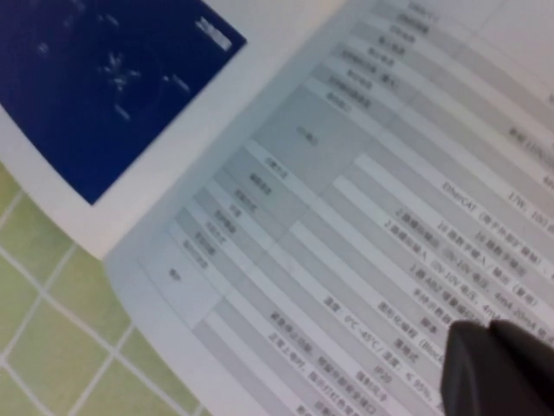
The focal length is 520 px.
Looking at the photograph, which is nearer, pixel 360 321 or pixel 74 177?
pixel 360 321

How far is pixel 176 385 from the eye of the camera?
0.726 ft

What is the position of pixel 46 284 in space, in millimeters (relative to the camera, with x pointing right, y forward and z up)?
(-107, 247, -30)

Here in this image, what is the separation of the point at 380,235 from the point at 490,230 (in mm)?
40

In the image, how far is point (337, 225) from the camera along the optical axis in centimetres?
21.1

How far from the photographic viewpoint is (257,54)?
0.239 meters

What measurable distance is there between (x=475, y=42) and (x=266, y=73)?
89 millimetres

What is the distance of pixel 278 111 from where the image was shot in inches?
9.08

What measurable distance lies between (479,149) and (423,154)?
21 mm

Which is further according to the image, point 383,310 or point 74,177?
point 74,177

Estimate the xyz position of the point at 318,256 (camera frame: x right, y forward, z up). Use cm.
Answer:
(1.8, 20.9, -1.4)

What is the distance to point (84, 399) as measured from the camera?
0.232 meters

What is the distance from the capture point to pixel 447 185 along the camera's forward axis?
203mm

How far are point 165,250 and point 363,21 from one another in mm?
133

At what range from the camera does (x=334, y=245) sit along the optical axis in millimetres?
209

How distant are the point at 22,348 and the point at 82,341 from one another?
0.032 metres

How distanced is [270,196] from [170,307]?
0.065 meters

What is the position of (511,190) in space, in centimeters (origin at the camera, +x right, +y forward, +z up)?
(8.9, 19.6, 1.2)

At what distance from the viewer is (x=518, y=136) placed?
0.202 metres

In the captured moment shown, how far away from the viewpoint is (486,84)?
209mm
